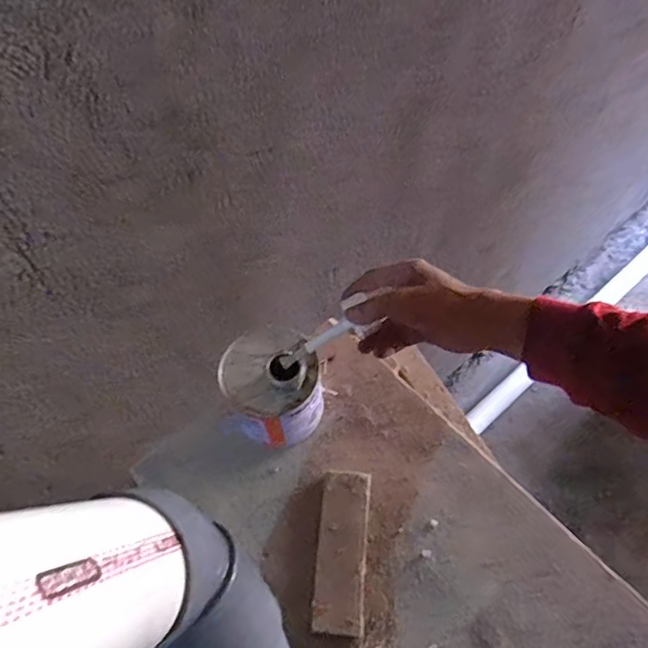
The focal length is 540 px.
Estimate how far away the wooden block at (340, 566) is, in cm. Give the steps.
Opposite edges: (344, 471), (336, 635)
Real span ≈ 15.7 cm
Span in pixels = √((344 − 336)² + (635 − 471)²) = 164 px
Distance from the camera = focal length × real span / span in pixels = 540 × 15.7 / 164 = 51.7 cm
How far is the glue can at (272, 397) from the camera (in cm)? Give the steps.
Opposite edges: (271, 325), (271, 447)
Real span ≈ 12.4 cm
Span in pixels = 447 − 325 = 122 px
Distance from the camera = focal length × real span / span in pixels = 540 × 12.4 / 122 = 54.9 cm
